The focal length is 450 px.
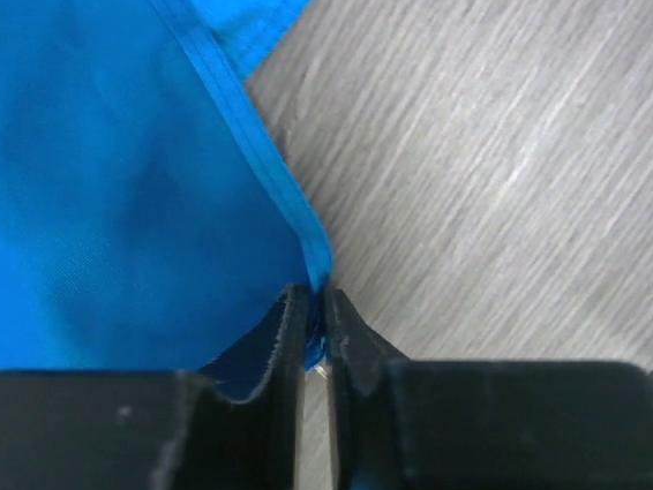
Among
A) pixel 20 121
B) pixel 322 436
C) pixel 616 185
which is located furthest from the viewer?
pixel 322 436

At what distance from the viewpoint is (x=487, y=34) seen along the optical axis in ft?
0.43

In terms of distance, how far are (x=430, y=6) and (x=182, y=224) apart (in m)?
0.10

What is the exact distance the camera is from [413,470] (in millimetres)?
30

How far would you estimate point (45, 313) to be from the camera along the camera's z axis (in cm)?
13.2

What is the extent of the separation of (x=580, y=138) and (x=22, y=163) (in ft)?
0.54

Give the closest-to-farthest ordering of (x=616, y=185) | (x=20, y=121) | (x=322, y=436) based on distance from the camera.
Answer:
(x=20, y=121) → (x=616, y=185) → (x=322, y=436)

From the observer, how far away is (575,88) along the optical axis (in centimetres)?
13.5

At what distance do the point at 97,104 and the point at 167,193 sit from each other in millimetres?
31

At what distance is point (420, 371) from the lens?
0.03 m

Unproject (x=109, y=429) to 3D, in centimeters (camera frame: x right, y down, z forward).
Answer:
(-1.5, 1.3, 3.1)

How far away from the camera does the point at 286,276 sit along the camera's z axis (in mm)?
145

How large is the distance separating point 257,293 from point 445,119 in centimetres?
8.0

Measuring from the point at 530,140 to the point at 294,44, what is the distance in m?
0.08

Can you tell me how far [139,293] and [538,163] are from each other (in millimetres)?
129

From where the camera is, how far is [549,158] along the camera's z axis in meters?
0.14

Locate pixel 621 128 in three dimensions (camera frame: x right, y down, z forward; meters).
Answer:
(0.091, -0.036, 0.138)

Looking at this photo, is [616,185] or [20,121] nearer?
[20,121]

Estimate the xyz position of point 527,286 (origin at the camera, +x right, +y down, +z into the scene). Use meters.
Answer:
(0.067, 0.014, 0.151)

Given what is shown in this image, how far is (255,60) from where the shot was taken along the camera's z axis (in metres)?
0.13

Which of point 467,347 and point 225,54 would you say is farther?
point 467,347

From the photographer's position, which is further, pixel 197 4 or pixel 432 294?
pixel 432 294

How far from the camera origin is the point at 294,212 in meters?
0.14
